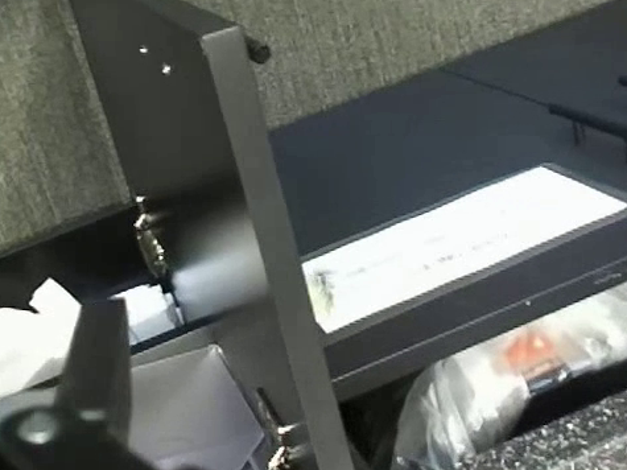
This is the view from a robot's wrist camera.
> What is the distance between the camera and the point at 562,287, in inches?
27.4in from the camera.
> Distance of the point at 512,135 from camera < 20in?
no
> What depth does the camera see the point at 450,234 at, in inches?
32.4in, roughly.
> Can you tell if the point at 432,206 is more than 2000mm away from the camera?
no
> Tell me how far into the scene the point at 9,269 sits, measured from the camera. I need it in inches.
About 50.3in.
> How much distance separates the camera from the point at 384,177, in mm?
It's roughly 995mm from the lens.
